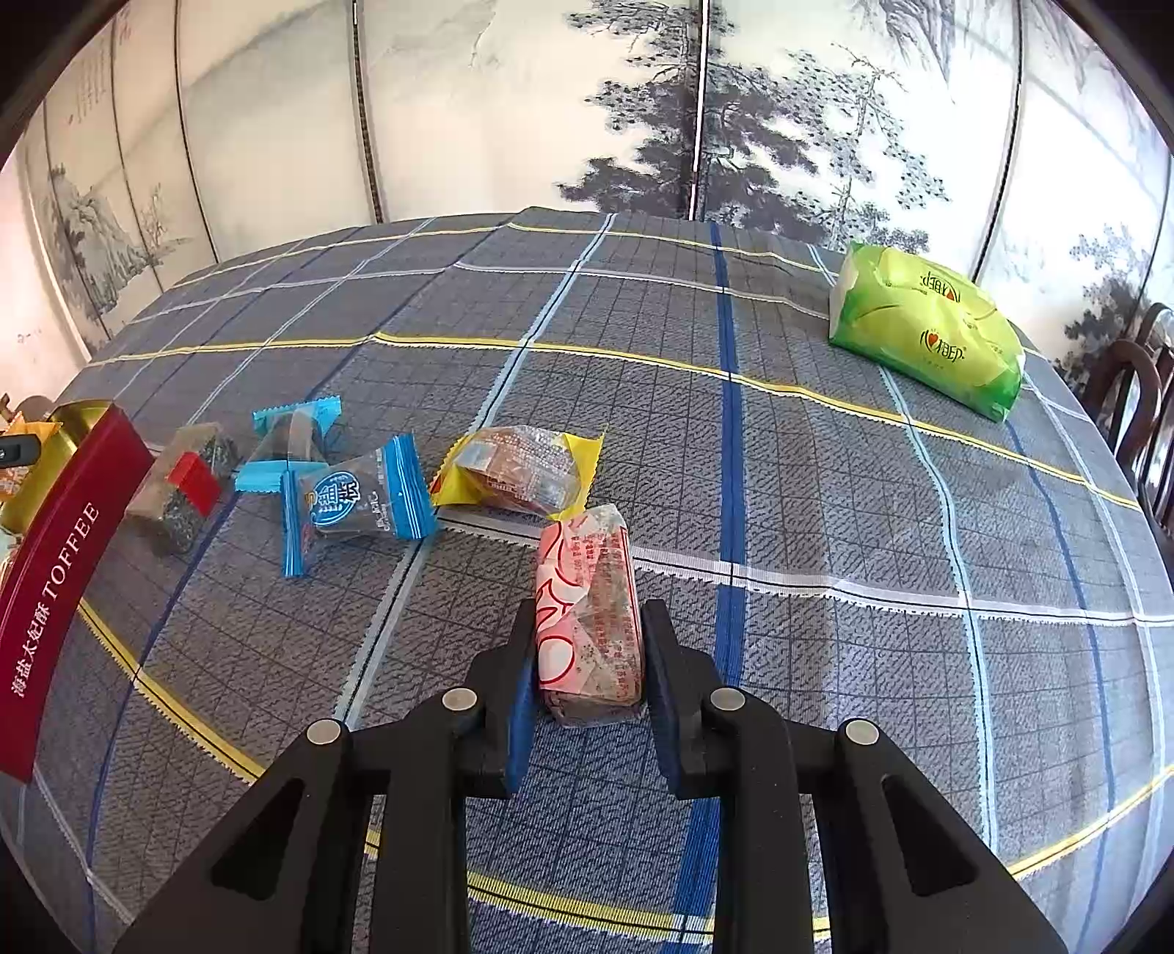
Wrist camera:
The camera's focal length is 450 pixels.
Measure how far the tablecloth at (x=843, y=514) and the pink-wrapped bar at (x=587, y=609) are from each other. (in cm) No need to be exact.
11
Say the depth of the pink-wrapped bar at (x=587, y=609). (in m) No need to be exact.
0.10
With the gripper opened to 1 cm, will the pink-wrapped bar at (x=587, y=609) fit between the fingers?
No.
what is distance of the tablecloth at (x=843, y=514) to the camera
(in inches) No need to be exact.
6
